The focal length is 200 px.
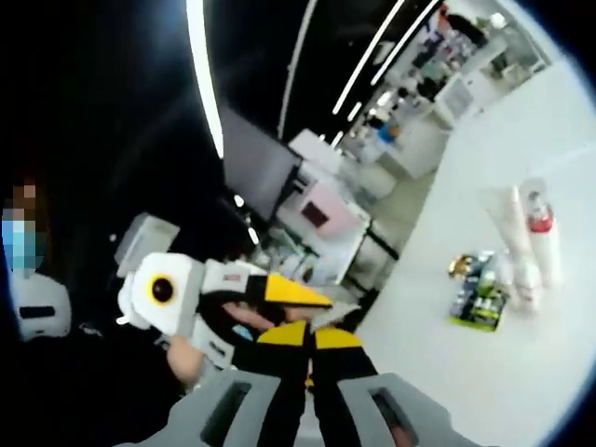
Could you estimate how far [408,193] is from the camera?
9.459ft

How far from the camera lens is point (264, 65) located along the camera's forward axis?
2014 mm

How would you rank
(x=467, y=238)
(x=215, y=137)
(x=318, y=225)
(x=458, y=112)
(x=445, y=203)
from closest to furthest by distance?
(x=467, y=238)
(x=445, y=203)
(x=318, y=225)
(x=458, y=112)
(x=215, y=137)

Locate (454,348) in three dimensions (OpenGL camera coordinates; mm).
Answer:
(240, -192, -218)

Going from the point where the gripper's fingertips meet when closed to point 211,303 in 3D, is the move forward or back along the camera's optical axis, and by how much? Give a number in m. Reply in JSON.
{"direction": "forward", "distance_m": 0.039}

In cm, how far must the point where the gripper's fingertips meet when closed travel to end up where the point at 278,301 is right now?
3.4

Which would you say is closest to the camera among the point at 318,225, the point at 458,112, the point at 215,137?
the point at 318,225

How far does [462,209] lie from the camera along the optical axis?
0.429 meters

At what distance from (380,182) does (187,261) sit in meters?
3.816

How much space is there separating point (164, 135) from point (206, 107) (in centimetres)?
60.5

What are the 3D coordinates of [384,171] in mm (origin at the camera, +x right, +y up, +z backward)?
(1408, 1159, -3449)

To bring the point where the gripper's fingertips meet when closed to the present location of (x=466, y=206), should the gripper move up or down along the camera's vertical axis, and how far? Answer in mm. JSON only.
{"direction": "up", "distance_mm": 129}

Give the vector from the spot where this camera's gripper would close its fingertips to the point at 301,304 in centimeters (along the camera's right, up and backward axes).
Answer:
(-1.7, 0.6, -0.2)

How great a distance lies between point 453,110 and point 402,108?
2300 mm

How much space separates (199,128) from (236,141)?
6.664 ft

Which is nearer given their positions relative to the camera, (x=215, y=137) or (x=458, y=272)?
(x=458, y=272)

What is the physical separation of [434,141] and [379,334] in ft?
8.476

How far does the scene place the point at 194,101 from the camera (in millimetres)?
1589

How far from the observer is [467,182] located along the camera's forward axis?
18.49 inches

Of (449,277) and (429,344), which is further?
(449,277)

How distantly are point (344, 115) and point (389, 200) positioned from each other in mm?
2664

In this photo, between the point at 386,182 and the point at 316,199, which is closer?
the point at 316,199

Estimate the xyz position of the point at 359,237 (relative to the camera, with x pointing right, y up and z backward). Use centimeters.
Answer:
(17.3, -1.8, -67.0)

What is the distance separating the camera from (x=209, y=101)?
1.475 m

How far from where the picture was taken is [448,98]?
1001 mm

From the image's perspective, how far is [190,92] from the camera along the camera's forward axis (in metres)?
1.450

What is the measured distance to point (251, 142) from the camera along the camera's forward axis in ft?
1.909
